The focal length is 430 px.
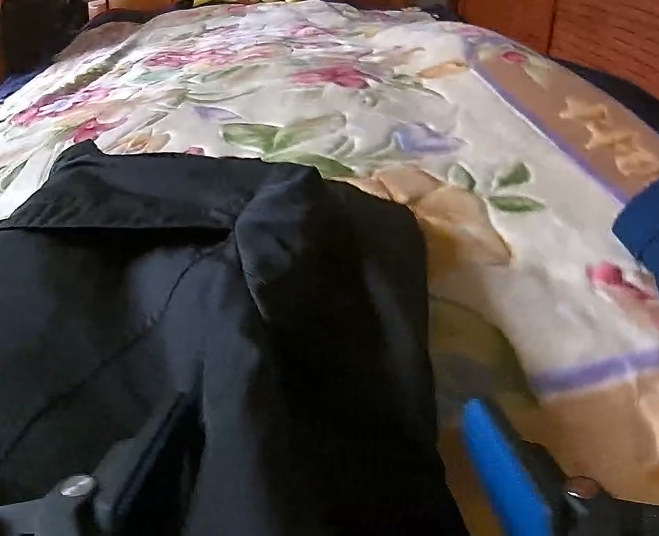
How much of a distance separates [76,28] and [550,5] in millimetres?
1755

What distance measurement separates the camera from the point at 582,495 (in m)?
0.063

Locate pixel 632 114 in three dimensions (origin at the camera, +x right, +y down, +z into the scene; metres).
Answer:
(0.403, -0.209, 0.445)

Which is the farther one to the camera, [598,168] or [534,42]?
[534,42]

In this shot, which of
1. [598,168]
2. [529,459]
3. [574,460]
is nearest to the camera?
[529,459]

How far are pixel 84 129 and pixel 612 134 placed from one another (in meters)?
0.708

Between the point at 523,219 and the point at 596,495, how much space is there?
30.1 centimetres

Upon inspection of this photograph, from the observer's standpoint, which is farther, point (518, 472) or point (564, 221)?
point (564, 221)

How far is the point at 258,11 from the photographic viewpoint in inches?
49.37

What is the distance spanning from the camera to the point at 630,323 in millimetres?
227

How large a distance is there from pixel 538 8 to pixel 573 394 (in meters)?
1.004

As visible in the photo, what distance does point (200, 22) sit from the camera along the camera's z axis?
1.204 meters

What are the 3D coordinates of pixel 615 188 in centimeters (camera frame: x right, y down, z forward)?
(28.6, -8.2, 36.1)

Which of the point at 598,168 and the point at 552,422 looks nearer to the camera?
the point at 552,422

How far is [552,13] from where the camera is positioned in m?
0.759

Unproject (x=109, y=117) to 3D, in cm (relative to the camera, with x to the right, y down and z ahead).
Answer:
(-33.4, -23.2, 57.1)

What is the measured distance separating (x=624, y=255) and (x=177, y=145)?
46.6 cm

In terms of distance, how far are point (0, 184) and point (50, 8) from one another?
1.230m

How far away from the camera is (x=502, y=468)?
0.081 metres

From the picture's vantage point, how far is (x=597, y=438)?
0.541ft

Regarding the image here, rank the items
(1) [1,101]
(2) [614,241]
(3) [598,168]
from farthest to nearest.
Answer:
(1) [1,101] → (3) [598,168] → (2) [614,241]

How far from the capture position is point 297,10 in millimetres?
1257

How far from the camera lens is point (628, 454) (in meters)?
0.154
